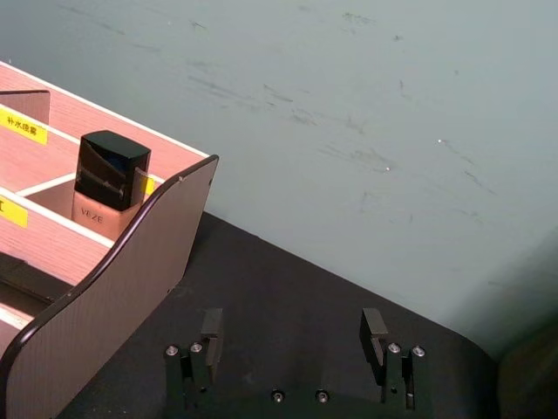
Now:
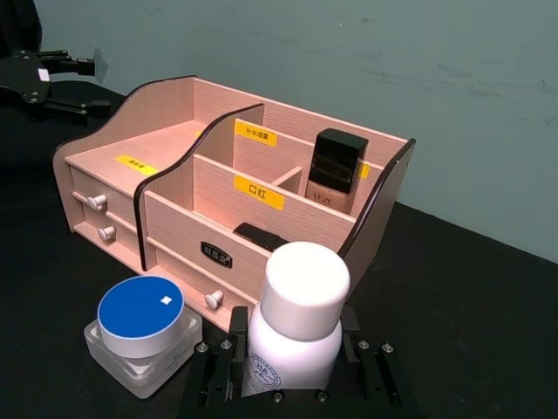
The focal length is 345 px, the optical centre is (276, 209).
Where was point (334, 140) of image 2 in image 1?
[98, 144]
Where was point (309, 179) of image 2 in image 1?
[76, 189]
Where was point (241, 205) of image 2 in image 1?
out of view
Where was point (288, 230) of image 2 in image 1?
[36, 254]
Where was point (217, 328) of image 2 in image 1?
out of view
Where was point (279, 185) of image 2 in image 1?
[29, 195]
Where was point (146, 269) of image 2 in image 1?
out of view
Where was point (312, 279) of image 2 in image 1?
out of view
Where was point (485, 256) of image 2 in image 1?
[296, 279]
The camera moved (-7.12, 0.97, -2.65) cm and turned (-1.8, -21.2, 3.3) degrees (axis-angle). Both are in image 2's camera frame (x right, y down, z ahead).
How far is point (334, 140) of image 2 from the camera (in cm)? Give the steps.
In image 1: (98, 144)
Lens distortion: small
Corrected for the turn = (98, 144) rotated by (1.8, 21.2, -3.3) degrees = (235, 146)
Disparity in x = 235 − 334 = -99 px
Pixels from centre = 235 − 276 = -41 px
Depth = (focal length × move right − pixels from centre × move ahead) ÷ disparity = (345 × (-7.12) − (-41) × (-2.65)) ÷ (-99) = (-2456.4 − 108.65) ÷ (-99) = -2565.05 ÷ (-99) = 25.9 cm
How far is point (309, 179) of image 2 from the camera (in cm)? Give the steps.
In image 1: (76, 189)
Lens distortion: small
Corrected for the turn = (76, 189) rotated by (1.8, 21.2, -3.3) degrees = (221, 188)
Disparity in x = 221 − 309 = -88 px
Pixels from centre = 221 − 276 = -55 px
Depth = (focal length × move right − pixels from centre × move ahead) ÷ disparity = (345 × (-7.12) − (-55) × (-2.65)) ÷ (-88) = (-2456.4 − 145.75) ÷ (-88) = -2602.15 ÷ (-88) = 29.6 cm
